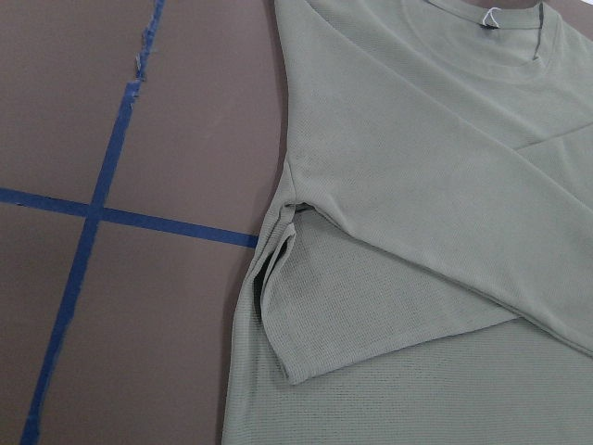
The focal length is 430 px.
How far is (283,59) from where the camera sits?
1.298 feet

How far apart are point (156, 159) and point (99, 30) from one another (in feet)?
0.412

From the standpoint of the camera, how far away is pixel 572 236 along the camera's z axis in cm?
41.6

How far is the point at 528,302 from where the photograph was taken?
37.7cm

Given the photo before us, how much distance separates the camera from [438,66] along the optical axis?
445 mm

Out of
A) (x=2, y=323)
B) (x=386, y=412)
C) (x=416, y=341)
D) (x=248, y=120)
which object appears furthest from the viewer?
(x=248, y=120)

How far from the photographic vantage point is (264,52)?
0.392 m

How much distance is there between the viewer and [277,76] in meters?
0.388

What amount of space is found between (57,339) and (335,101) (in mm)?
292

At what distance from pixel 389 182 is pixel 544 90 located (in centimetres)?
24.2

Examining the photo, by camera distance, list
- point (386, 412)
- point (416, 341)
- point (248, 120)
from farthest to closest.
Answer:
point (248, 120) → point (416, 341) → point (386, 412)

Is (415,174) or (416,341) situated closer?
(416,341)

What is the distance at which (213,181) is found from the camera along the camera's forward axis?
1.117 ft

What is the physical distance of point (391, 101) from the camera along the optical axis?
1.356ft

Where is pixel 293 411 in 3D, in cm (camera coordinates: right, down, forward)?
(-0.3, 13.0, 30.0)

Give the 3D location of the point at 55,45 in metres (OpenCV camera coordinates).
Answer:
(-0.192, -0.143, 0.341)

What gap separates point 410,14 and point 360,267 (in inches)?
11.39

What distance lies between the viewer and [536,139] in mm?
449

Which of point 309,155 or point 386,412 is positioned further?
point 309,155

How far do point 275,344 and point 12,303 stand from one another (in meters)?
0.175

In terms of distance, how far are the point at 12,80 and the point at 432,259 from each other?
0.361m

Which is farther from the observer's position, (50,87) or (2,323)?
(50,87)

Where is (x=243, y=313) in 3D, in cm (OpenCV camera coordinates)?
(-3.9, 6.4, 31.1)
